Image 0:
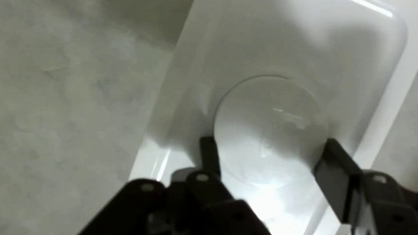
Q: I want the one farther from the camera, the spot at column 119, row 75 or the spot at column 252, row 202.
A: spot at column 119, row 75
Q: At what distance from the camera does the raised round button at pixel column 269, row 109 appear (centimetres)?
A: 16.0
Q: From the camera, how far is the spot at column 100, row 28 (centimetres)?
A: 40.3
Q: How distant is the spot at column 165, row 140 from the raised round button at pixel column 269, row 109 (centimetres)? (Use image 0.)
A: 5.0
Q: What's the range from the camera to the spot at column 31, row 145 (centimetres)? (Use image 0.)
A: 44.4
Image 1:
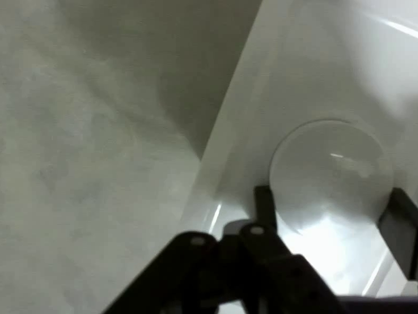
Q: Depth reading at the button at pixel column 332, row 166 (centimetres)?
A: 16.5
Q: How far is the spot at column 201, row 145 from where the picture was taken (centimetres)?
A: 34.4
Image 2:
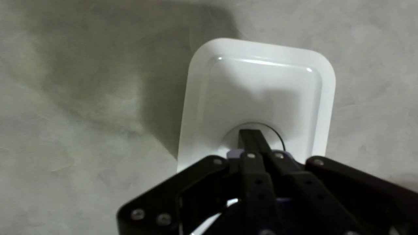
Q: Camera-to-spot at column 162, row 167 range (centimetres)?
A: 33.9
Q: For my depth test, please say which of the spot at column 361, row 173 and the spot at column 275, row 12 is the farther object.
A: spot at column 275, row 12
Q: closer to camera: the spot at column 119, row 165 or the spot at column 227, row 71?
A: spot at column 227, row 71
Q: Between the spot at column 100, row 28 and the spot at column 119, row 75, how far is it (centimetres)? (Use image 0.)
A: 5.6
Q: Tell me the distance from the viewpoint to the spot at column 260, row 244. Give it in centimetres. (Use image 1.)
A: 11.6
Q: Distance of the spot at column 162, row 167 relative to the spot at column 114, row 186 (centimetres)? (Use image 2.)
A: 7.1
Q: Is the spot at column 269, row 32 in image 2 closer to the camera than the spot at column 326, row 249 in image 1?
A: no
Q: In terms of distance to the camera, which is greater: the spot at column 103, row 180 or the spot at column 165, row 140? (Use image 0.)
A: spot at column 103, row 180
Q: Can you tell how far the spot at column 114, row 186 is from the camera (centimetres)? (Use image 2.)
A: 33.8
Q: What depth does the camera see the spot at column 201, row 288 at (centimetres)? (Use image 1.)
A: 11.4
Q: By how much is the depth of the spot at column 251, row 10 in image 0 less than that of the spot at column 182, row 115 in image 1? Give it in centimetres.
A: 18.3
